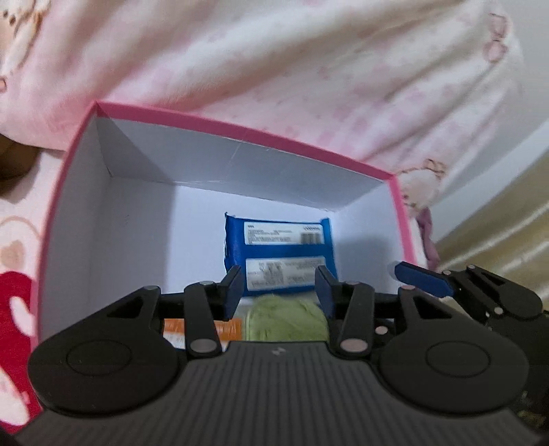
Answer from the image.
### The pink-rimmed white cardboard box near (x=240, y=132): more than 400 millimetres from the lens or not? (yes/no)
No.

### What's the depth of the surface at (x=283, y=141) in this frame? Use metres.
0.197 metres from the camera.

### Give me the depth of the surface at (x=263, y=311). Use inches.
It's about 8.1 inches away.

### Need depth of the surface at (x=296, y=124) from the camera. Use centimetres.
22.8 centimetres, roughly.

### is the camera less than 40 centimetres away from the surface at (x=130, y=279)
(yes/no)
Yes.

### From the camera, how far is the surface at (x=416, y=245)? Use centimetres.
Looks like 39.1 centimetres.

